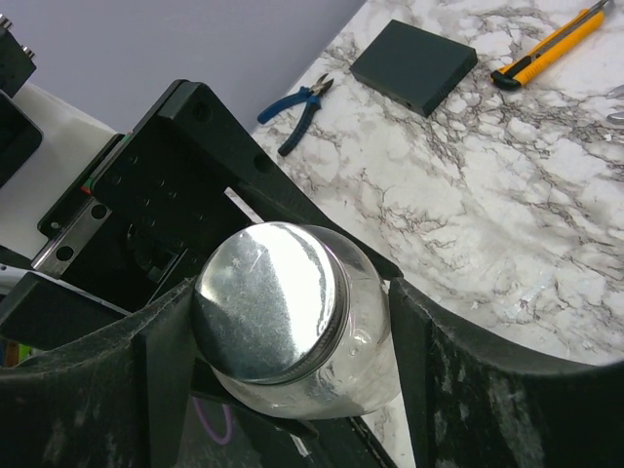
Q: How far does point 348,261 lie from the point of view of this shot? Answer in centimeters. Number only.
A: 12.8
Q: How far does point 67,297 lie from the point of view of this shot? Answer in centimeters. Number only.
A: 13.3
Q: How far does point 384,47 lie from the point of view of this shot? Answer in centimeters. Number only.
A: 56.7
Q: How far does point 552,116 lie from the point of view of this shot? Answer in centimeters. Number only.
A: 43.1
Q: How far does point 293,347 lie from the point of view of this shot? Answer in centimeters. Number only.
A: 10.9
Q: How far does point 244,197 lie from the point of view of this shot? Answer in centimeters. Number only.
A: 17.5
